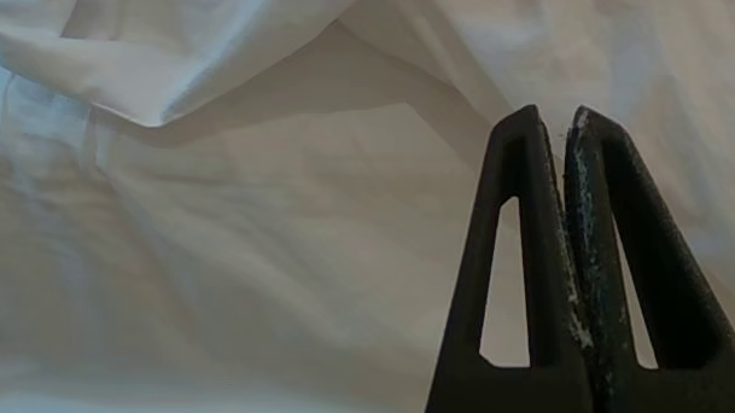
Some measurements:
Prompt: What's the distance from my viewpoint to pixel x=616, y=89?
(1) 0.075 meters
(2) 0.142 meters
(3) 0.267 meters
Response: (3)

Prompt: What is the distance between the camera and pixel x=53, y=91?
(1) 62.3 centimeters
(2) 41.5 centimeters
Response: (2)

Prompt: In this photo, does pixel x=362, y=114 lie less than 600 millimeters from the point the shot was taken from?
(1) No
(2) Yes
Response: (2)

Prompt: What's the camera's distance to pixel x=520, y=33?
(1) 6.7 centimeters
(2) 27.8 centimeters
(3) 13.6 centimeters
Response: (2)

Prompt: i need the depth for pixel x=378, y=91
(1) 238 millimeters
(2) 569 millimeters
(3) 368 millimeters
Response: (3)

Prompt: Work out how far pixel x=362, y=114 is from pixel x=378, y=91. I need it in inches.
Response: 0.5 inches

